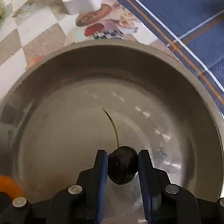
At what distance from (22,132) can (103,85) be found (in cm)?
10.8

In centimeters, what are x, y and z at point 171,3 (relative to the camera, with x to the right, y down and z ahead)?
(7.6, -14.2, 19.7)

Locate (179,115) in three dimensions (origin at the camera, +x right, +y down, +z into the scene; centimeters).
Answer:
(5.9, 0.3, 15.2)

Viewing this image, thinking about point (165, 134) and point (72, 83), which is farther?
point (72, 83)

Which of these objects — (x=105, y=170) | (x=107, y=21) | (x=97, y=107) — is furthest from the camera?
(x=107, y=21)

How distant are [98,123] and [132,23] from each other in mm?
126

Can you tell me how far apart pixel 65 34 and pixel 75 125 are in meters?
0.127

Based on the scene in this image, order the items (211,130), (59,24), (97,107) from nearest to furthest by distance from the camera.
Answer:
(211,130)
(97,107)
(59,24)

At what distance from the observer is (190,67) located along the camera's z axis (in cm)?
16.9

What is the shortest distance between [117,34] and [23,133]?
0.521ft

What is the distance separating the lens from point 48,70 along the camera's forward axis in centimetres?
18.0

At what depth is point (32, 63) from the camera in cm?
22.2

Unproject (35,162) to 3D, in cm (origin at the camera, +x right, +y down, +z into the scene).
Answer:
(-8.5, 5.5, 18.2)

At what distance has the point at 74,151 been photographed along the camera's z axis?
176 millimetres

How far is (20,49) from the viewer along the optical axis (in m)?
0.238

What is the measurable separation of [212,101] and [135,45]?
0.082 metres

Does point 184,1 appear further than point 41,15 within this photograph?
No

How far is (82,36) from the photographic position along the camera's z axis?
21.3cm

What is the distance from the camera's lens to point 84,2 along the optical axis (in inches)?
8.18

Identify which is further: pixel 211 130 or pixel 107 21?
pixel 107 21

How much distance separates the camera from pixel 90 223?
0.066 meters

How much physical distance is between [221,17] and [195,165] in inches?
7.22

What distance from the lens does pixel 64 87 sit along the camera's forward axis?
19.1 centimetres
